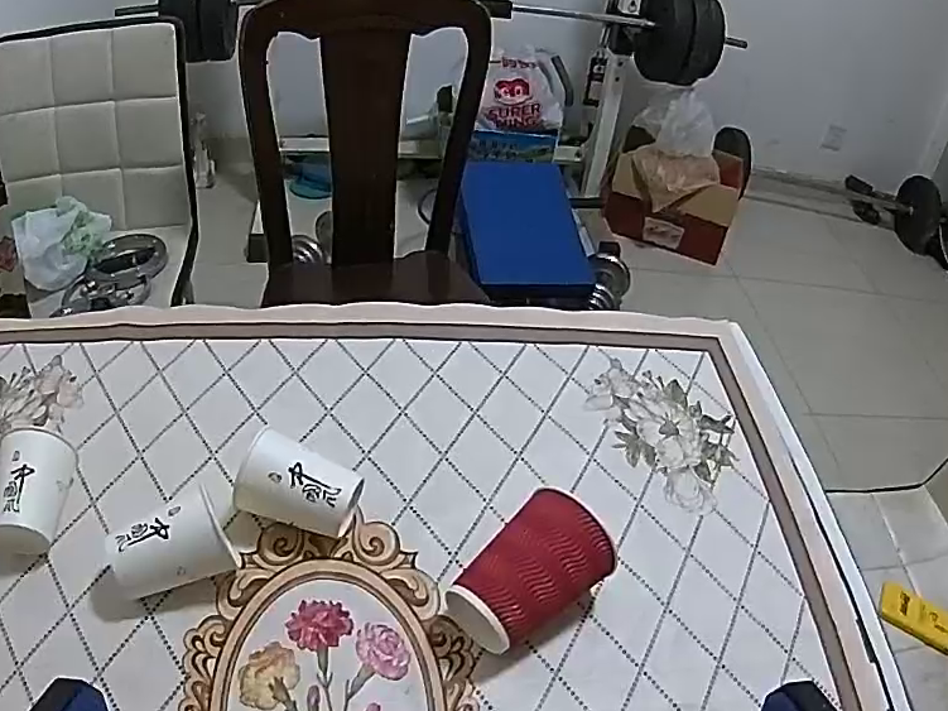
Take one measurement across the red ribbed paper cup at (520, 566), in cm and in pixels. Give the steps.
True size ≈ 7.8 cm
Edges: (491, 539), (568, 610)
Apparent size = √((568 − 491)² + (610 − 539)²) = 105 px
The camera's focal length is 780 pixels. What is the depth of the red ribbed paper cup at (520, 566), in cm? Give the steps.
Depth = focal length × true size / apparent size = 780 × 7.8 / 105 = 57.9 cm
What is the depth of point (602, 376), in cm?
79.3
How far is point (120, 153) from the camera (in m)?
1.345
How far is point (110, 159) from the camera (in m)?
1.350
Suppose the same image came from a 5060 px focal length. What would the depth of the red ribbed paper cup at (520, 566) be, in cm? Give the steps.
Depth = focal length × true size / apparent size = 5060 × 7.8 / 105 = 375.9 cm
